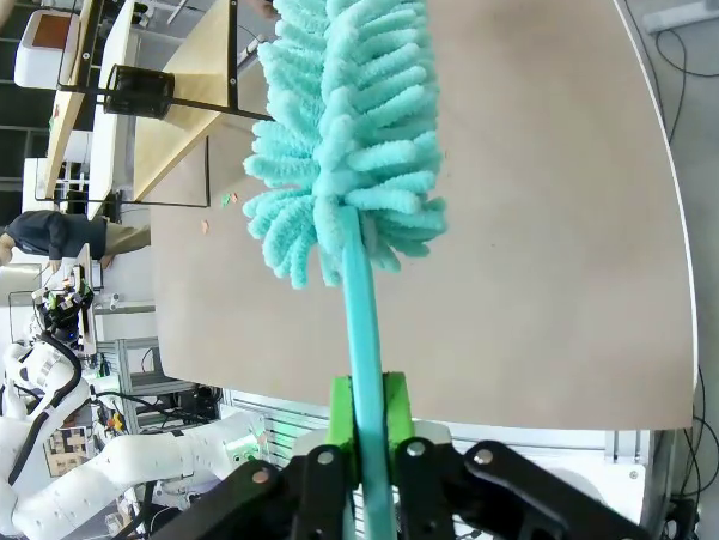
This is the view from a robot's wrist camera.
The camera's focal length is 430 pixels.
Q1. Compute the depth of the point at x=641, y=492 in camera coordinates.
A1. Approximately 38.6cm

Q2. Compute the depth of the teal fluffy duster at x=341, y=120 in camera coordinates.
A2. Approximately 12.1cm

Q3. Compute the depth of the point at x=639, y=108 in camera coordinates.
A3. Approximately 29.6cm

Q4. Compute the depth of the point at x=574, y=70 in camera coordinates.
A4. Approximately 33.5cm

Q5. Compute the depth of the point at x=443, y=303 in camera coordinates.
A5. Approximately 45.1cm

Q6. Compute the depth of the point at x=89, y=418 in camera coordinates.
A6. Approximately 261.1cm

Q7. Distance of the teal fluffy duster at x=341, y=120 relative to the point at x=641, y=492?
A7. Approximately 53.0cm

